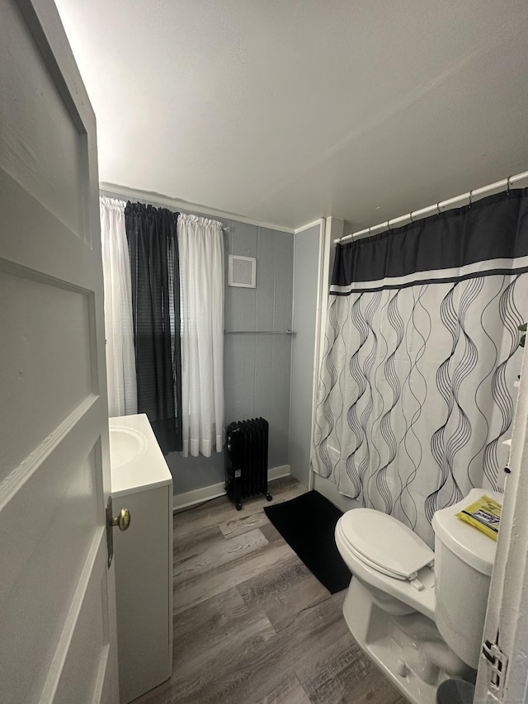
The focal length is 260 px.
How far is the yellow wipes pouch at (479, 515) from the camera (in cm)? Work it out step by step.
Edges: (457, 513), (497, 537)
Real size ≈ 15.0 cm
Size in pixels = √((497 − 457)² + (537 − 513)²) = 47 px
Distance from the camera = focal length × real size ÷ size in pixels = 260 × 15.0 ÷ 47 = 83.0 cm
